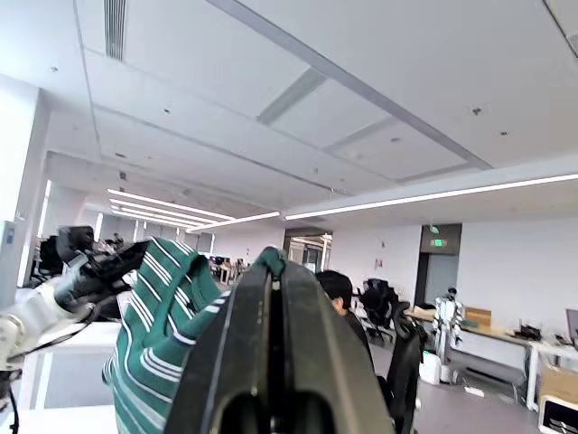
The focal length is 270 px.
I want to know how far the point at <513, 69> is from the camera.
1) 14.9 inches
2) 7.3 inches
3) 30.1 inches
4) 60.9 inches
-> 4) 60.9 inches
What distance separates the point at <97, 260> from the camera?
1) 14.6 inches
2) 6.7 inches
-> 1) 14.6 inches
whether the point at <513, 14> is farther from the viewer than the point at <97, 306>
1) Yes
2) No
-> 1) Yes
